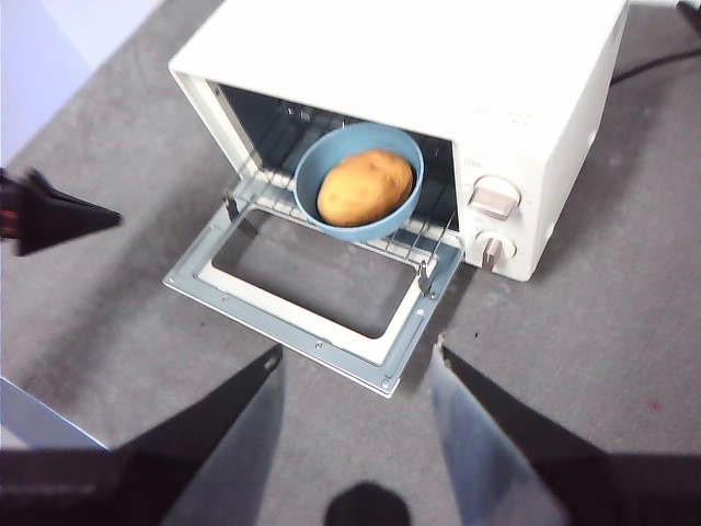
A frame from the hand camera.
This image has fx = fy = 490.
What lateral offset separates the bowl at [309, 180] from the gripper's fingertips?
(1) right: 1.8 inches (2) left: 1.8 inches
2
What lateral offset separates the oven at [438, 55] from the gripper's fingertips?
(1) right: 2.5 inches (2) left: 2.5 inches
1
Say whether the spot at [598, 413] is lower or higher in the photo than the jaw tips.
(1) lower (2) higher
1
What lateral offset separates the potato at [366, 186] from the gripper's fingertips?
Right: 0.3 inches.
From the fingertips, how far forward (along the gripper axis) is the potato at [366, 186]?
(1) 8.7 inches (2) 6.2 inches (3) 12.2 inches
3
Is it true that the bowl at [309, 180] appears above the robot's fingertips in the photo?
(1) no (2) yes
2
